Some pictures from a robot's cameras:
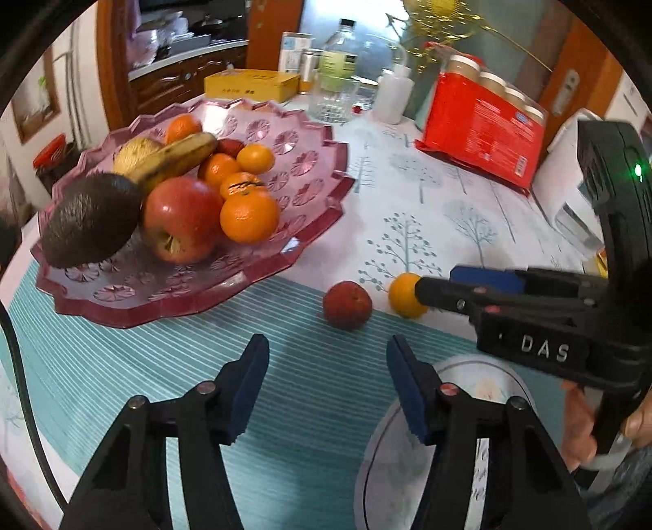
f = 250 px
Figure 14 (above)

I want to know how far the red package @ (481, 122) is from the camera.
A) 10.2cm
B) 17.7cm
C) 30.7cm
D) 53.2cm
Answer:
C
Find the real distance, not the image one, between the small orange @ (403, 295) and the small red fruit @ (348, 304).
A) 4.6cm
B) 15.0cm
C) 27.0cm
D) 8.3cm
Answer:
A
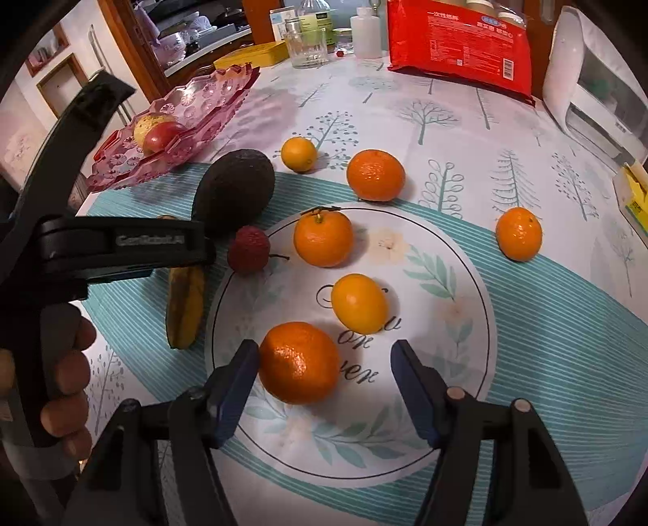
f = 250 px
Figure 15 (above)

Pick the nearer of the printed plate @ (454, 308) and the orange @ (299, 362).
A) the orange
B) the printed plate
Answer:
A
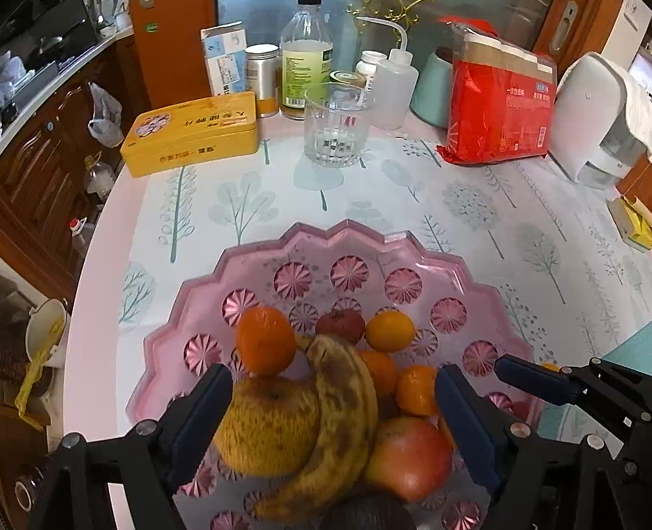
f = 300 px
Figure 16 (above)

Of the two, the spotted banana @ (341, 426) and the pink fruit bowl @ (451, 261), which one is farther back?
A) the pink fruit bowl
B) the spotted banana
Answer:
A
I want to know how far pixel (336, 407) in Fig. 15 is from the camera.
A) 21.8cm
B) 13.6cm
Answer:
B
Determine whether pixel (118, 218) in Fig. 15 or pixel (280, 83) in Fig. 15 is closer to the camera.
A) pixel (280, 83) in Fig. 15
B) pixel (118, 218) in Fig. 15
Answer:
B
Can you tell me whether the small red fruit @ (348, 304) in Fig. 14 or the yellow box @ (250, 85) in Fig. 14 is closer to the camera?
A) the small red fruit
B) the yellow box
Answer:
A
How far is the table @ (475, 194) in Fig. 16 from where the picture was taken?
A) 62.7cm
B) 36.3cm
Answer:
B
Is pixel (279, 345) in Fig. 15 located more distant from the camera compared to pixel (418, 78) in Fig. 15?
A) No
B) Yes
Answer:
A
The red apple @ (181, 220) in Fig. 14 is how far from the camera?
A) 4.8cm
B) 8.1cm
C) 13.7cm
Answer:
C
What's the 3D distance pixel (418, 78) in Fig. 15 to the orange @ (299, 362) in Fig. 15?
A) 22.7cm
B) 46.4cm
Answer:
B
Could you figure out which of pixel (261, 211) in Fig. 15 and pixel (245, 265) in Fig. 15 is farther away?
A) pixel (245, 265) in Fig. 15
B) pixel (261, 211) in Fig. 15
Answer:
B
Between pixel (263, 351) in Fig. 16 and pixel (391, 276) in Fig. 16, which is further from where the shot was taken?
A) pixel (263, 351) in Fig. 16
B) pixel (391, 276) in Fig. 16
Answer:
B
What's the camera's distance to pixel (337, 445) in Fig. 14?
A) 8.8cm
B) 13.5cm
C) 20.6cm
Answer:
B
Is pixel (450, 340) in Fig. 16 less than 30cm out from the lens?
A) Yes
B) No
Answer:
A
